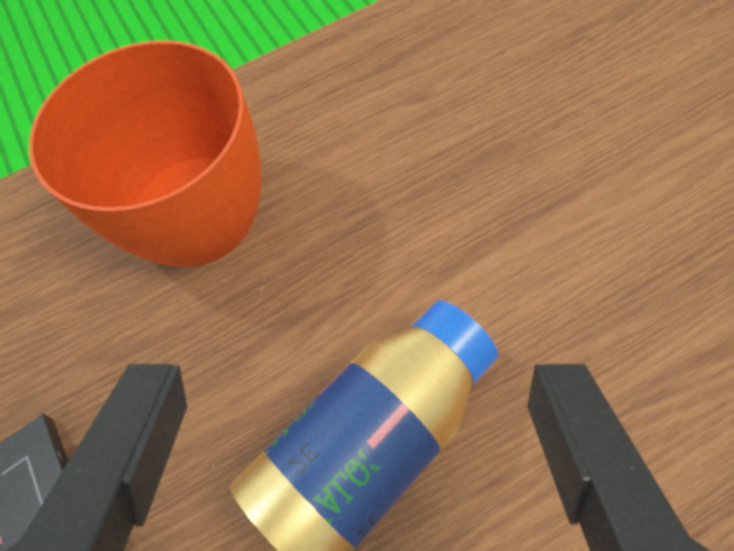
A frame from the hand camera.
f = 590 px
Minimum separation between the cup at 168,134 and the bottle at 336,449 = 2.9 inches
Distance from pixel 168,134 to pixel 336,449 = 6.7 inches
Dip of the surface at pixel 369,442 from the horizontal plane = 17 degrees
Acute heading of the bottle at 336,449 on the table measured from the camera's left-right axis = 46 degrees
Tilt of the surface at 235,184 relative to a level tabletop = 87 degrees
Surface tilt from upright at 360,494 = 49 degrees
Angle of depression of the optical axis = 63 degrees
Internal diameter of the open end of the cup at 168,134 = 3.0 inches
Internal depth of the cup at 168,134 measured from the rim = 2.4 inches
